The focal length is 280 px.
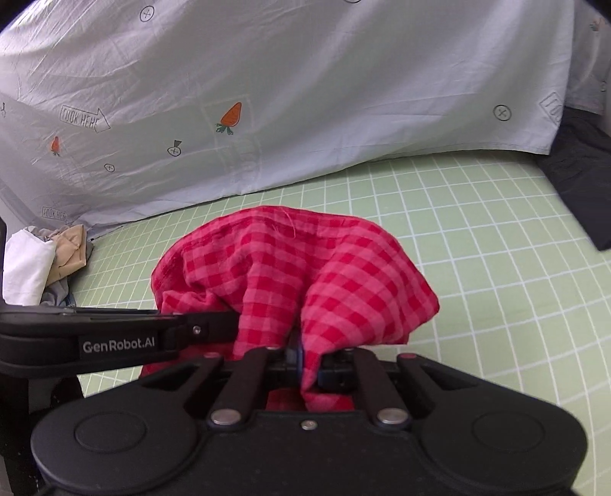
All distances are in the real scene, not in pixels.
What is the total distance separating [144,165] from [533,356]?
0.69 metres

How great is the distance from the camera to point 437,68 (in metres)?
0.29

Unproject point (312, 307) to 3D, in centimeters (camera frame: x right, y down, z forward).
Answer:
(0.0, 1.7, 11.9)

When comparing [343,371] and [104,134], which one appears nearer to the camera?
[343,371]

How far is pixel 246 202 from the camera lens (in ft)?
1.61

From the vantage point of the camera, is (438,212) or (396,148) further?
(396,148)

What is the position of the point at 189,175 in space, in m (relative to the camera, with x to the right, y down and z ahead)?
(-0.243, -0.181, 0.506)

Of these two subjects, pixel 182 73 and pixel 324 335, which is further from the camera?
pixel 182 73

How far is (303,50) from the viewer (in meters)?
0.30

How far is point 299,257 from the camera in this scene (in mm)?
156

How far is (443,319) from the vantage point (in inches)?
10.17

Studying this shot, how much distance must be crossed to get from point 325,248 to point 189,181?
0.47m

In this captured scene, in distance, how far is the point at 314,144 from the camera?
0.43 metres

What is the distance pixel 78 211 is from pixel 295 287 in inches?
32.33

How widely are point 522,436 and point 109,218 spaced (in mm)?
843

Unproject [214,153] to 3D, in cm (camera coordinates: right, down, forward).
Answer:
(-17.7, -20.4, 46.4)

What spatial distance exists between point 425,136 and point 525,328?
30.2cm

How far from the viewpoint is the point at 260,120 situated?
407 mm

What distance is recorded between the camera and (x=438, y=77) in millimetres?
303

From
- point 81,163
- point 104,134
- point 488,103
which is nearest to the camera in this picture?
point 488,103

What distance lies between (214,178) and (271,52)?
0.897ft

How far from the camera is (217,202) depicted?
1.725 feet

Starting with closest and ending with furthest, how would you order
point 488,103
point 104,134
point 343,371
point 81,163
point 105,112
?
point 343,371 < point 488,103 < point 105,112 < point 104,134 < point 81,163
